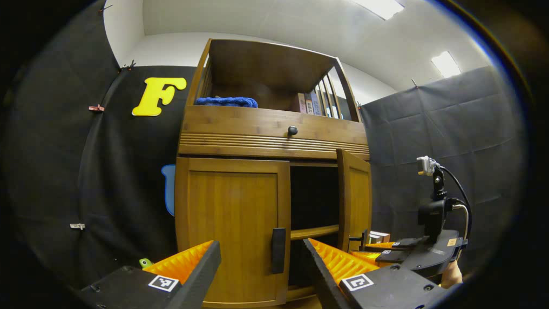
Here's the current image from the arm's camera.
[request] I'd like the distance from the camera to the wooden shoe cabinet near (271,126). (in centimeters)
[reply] About 45.0cm.
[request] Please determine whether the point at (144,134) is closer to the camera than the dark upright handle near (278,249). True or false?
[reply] False.
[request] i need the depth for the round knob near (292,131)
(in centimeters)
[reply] About 45.1cm.
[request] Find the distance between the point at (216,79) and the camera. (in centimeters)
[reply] About 82.9cm.
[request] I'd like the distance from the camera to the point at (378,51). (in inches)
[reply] About 68.6in.
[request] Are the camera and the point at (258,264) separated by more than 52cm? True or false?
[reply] False.
